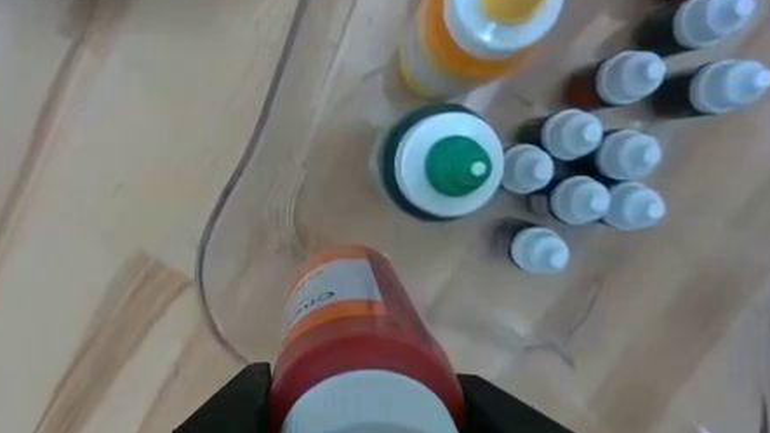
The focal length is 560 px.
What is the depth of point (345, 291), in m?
0.120
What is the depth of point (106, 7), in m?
0.230
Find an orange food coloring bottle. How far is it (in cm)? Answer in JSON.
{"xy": [358, 367], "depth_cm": 9.0}
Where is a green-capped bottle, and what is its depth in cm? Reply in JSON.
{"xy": [444, 160], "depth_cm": 14.8}
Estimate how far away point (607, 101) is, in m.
0.207
